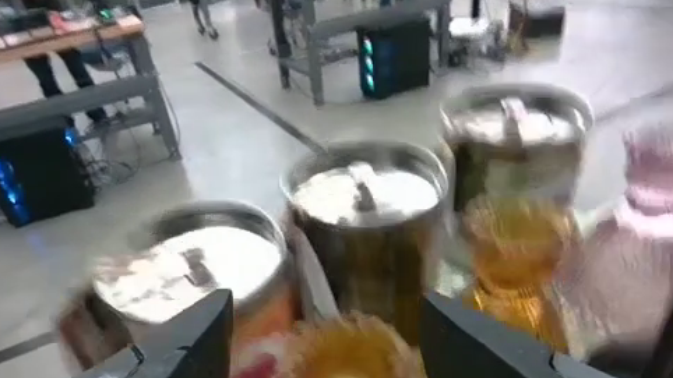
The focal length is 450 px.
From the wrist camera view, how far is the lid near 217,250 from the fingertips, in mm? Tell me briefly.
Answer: The straight-line distance between the gripper tips and the lid near 217,250 is 91 millimetres.
